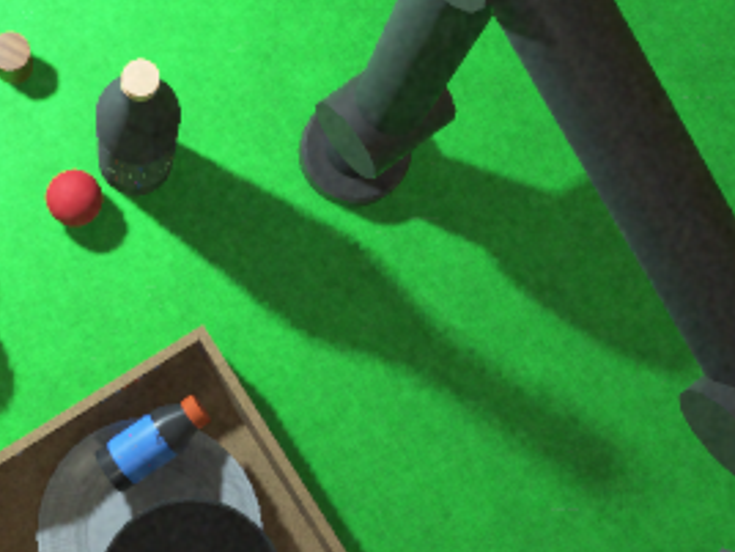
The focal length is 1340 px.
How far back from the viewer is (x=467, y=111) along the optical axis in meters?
1.409

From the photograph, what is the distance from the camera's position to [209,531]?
48.80 inches

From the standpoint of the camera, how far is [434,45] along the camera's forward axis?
953 mm

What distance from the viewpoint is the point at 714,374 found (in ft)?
3.059

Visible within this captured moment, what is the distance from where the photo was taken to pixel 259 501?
1.314m

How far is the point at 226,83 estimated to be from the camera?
1.367 meters

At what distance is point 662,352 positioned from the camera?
141.1 cm
